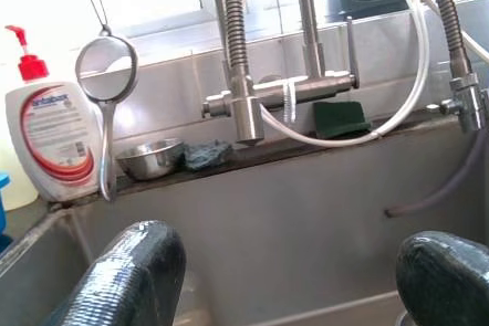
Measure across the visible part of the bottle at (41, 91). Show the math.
Actual size ~ 19.0 cm
Endpoints: (20, 27), (77, 197)
Size in pixels = sqrt((77 - 20)**2 + (197 - 27)**2) = 179 px
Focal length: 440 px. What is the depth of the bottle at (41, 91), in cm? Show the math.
Distance from the camera = focal length * actual size / size in pixels = 440 * 19.0 / 179 = 46.7 cm
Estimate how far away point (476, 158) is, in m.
0.552
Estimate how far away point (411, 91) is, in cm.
57.6
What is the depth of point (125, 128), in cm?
54.8
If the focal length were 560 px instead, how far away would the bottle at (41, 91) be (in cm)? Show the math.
Distance from the camera = focal length * actual size / size in pixels = 560 * 19.0 / 179 = 59.4 cm
